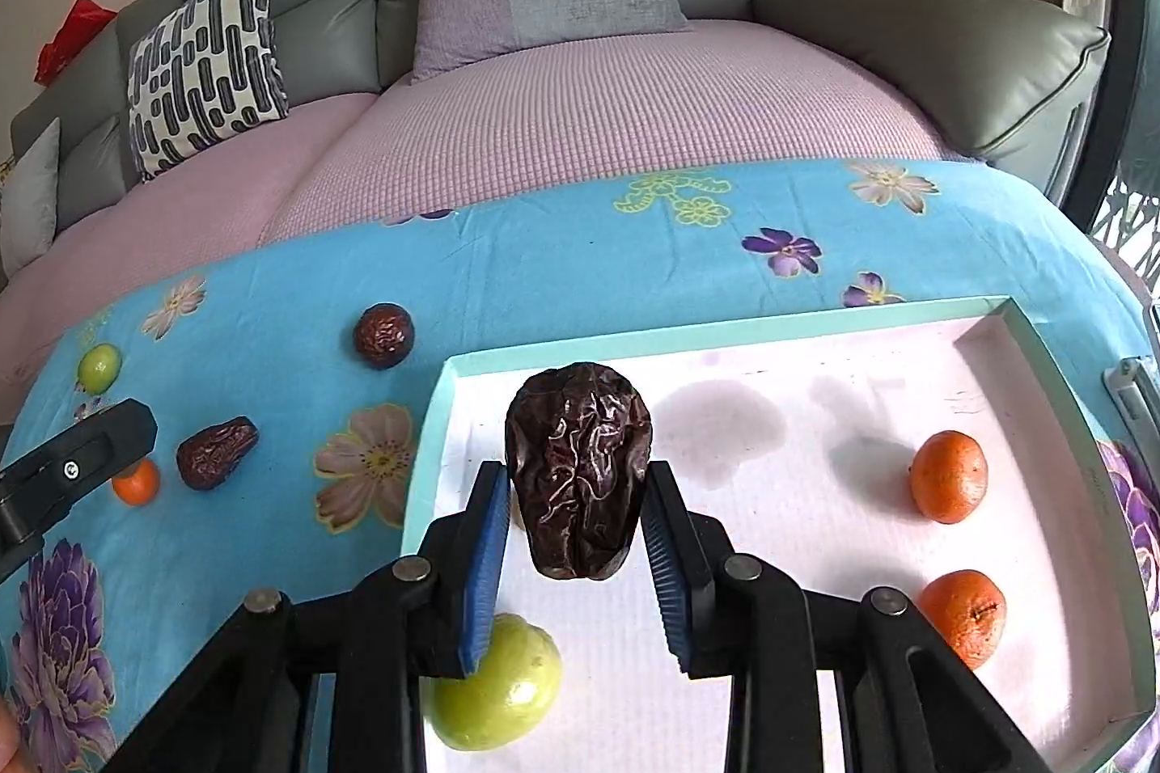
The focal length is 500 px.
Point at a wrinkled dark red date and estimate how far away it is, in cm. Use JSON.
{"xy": [577, 480], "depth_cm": 11.1}
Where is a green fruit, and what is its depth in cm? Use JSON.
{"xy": [495, 689], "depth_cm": 11.8}
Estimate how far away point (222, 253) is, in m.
0.449
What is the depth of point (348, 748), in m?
0.040
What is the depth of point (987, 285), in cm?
22.5
